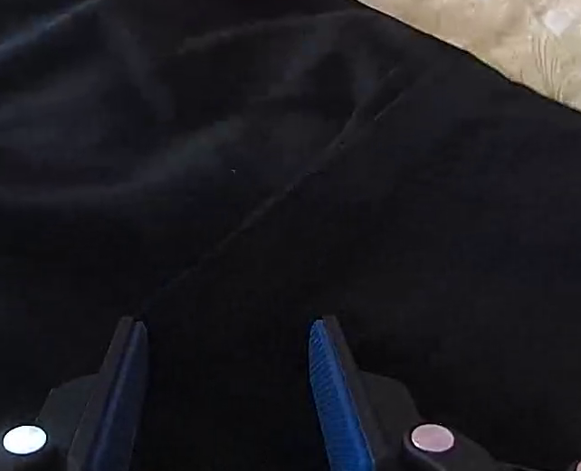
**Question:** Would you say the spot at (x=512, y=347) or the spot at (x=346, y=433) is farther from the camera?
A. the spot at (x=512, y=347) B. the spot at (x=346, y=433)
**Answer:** A. the spot at (x=512, y=347)

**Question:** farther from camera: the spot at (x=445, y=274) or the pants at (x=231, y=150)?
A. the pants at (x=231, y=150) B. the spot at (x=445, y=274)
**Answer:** A. the pants at (x=231, y=150)

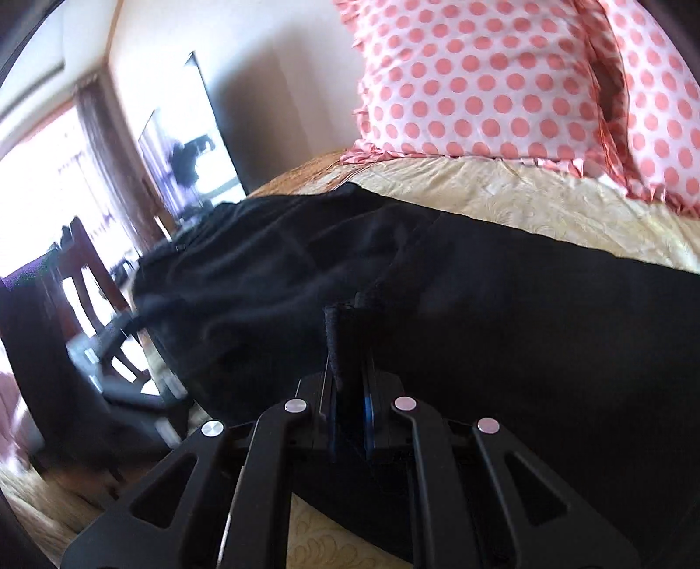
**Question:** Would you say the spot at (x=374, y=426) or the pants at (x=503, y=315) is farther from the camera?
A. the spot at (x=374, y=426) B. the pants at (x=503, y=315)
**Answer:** B. the pants at (x=503, y=315)

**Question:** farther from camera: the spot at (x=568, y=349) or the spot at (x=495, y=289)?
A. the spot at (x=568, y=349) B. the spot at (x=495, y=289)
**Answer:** B. the spot at (x=495, y=289)

